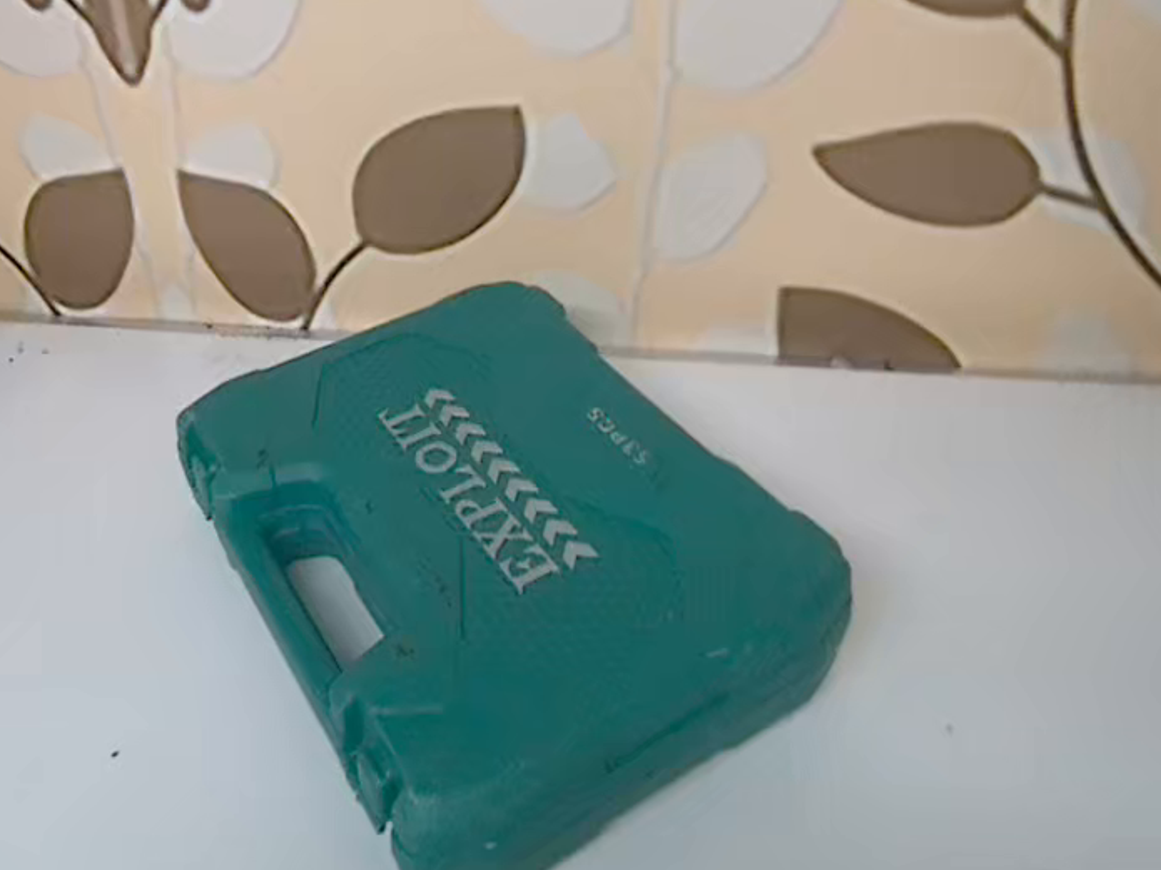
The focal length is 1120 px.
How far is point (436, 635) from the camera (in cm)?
39.7
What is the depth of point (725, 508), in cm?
43.7
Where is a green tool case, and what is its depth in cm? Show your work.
Position in the image: (610, 608)
Edge pixels: (297, 676), (710, 453)
Apparent size = √((710 − 297)² + (676 − 453)²) = 469 px
Physical size ≈ 18.3 cm
Depth = focal length × physical size ÷ apparent size = 1120 × 18.3 ÷ 469 = 43.7 cm
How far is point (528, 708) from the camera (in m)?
0.370
